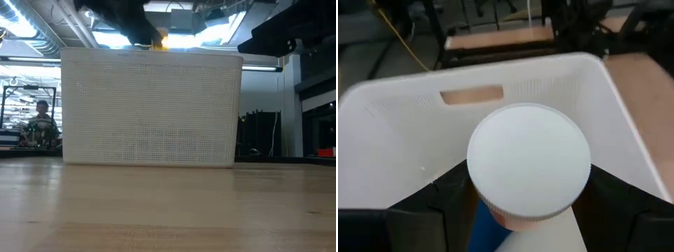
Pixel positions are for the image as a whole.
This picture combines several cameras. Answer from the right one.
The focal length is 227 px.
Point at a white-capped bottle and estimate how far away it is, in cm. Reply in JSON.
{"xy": [528, 162], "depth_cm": 8.0}
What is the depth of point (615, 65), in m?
0.551
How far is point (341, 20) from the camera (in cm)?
296.5
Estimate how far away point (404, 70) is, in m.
2.021
